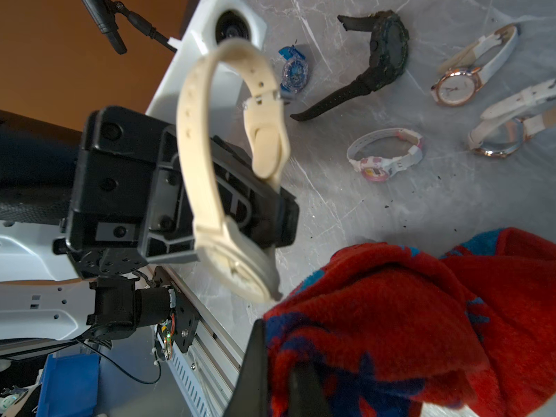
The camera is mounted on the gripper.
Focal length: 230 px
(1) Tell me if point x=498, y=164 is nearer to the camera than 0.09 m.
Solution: No.
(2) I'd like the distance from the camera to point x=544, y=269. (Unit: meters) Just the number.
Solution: 0.143
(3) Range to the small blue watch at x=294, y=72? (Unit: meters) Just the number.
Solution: 0.315
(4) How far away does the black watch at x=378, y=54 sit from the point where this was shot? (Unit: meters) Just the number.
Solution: 0.212
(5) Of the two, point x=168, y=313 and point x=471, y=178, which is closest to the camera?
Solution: point x=471, y=178
